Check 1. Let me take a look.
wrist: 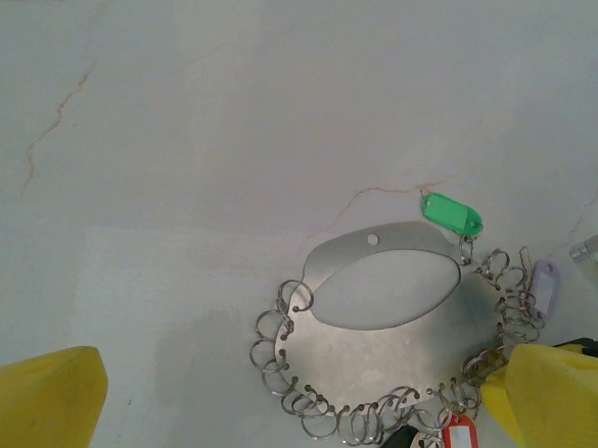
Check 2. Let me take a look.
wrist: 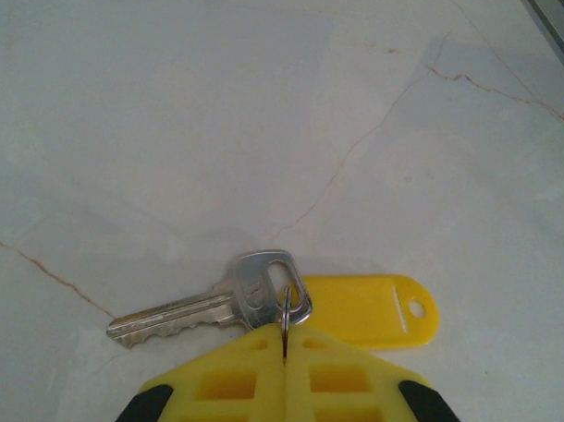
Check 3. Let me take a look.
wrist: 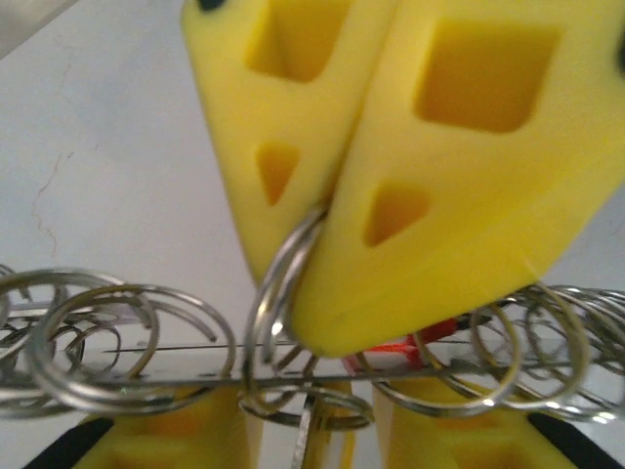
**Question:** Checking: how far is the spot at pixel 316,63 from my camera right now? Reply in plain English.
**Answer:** Depth: 1.8 in.

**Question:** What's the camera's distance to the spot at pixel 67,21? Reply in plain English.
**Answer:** Roughly 20.2 in.

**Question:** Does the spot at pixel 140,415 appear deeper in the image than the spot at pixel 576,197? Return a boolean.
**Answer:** True

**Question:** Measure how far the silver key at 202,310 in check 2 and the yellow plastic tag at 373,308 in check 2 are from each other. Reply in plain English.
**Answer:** ~1.9 in

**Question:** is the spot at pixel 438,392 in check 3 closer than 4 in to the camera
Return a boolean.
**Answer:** True

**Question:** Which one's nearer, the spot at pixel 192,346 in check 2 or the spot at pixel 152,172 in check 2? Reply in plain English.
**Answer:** The spot at pixel 192,346 in check 2 sits closer.

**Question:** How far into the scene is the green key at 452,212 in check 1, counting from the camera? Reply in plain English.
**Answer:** Its depth is about 11.8 in.

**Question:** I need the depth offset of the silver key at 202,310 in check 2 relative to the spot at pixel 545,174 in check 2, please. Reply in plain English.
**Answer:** Close to -2.4 in.

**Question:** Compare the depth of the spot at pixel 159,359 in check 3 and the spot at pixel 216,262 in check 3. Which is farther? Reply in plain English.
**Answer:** It would be the spot at pixel 216,262 in check 3.

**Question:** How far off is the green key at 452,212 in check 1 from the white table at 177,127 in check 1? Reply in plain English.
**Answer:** ~8.2 in

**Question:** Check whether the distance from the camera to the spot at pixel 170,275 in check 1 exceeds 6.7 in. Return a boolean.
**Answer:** True

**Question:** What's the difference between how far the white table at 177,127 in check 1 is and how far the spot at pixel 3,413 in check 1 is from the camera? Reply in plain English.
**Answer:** Just about 8.4 in.

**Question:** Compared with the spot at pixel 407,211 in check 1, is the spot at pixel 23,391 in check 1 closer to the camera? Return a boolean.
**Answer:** True

